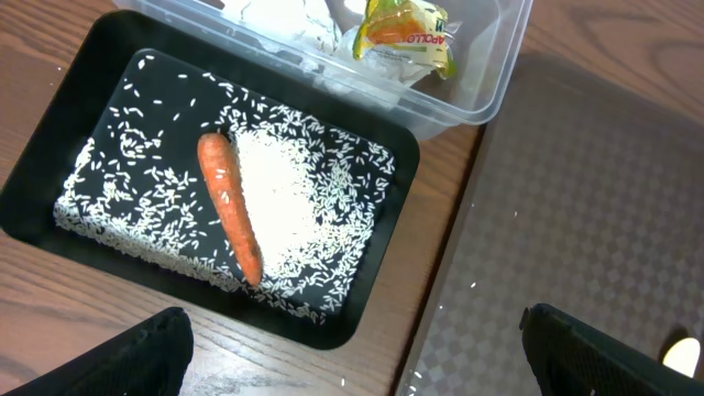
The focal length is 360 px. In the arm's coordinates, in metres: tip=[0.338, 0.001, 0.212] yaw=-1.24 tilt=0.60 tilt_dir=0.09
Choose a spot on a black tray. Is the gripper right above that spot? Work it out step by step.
Black tray: pixel (125, 32)
Where the gripper would land: (312, 267)
Error right in the image ~ -0.156 m
Error up in the image ~ 0.189 m
Image right, in the arm's axes = (cos(yaw), sin(yaw)) = (cos(-1.24), sin(-1.24)) = (0.325, -0.946)
Image up, in the arm's axes = (-sin(yaw), cos(yaw)) = (0.946, 0.325)
Move = error right * image right + error up * image up = -0.156 * (0.325, -0.946) + 0.189 * (0.946, 0.325) = (0.128, 0.209) m
Target = tip + move = (0.338, 0.001) + (0.128, 0.209) = (0.466, 0.210) m
Length of the move = sqrt(0.128**2 + 0.209**2) = 0.245 m
Lined up (within 0.02 m)? 0.245 >= 0.02, so no
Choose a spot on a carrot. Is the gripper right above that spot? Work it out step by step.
Carrot: pixel (218, 165)
Where the gripper would land: (312, 267)
Error right in the image ~ -0.077 m
Error up in the image ~ 0.080 m
Image right, in the arm's axes = (cos(yaw), sin(yaw)) = (cos(-1.24), sin(-1.24)) = (0.325, -0.946)
Image up, in the arm's axes = (-sin(yaw), cos(yaw)) = (0.946, 0.325)
Move = error right * image right + error up * image up = -0.077 * (0.325, -0.946) + 0.080 * (0.946, 0.325) = (0.051, 0.099) m
Target = tip + move = (0.338, 0.001) + (0.051, 0.099) = (0.389, 0.100) m
Length of the move = sqrt(0.051**2 + 0.099**2) = 0.111 m
Lined up (within 0.02 m)? 0.111 >= 0.02, so no
